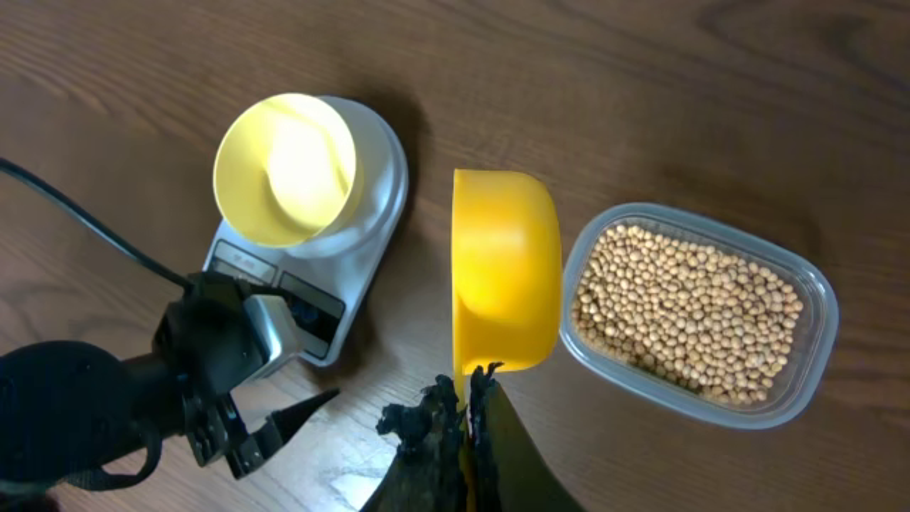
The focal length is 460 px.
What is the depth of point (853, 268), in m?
0.339
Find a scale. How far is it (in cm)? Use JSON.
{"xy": [323, 269], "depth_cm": 39.6}
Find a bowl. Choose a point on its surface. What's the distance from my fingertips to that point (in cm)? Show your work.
Where the fingertips would meet: pixel (449, 423), depth ≈ 9.5 cm
Bowl: pixel (671, 222), depth ≈ 30.8 cm
Ahead = object depth - fingertip depth = 30.8 - 9.5 = 21.3 cm
Right of the fingertips ≈ 14.8 cm
Down from the fingertips ≈ -5.5 cm
Distance = √(ahead² + right² + down²) = √(21.3² + 14.8² + (-5.5)²) = 26.5 cm
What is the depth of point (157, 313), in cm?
45.0
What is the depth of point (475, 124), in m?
0.409
